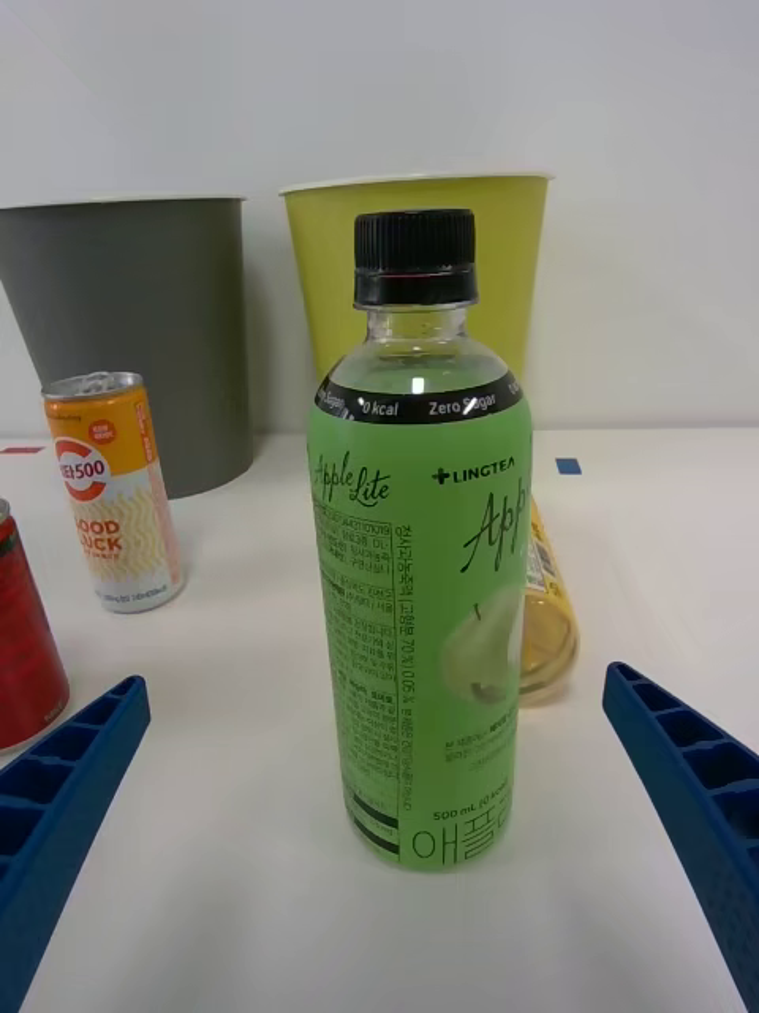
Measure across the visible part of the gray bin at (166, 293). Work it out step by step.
True size ≈ 16.7 cm
Edge pixels: (30, 355), (244, 343)
Size in pixels = sqrt((244 - 30)^2 + (355 - 343)^2) = 214 px
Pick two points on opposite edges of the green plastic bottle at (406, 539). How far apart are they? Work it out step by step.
True size ≈ 5.8 cm
Edge pixels: (318, 539), (527, 539)
Size in pixels = 527 - 318 = 209 px
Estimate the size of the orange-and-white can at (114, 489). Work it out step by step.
True size ≈ 13.9 cm
Edge pixels: (90, 373), (139, 610)
Size in pixels = sqrt((139 - 90)^2 + (610 - 373)^2) = 242 px
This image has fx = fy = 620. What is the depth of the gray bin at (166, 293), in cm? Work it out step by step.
Distance = focal length * true size / size in pixels = 620 * 16.7 / 214 = 48.4 cm
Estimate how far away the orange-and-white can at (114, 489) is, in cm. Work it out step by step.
Distance = focal length * true size / size in pixels = 620 * 13.9 / 242 = 35.6 cm
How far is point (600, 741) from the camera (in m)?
0.267
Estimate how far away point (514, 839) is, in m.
0.227
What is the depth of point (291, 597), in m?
0.381
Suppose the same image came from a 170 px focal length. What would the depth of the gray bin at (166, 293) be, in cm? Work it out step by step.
Distance = focal length * true size / size in pixels = 170 * 16.7 / 214 = 13.3 cm
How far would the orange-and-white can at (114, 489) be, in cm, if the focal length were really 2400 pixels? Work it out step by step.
Distance = focal length * true size / size in pixels = 2400 * 13.9 / 242 = 137.9 cm
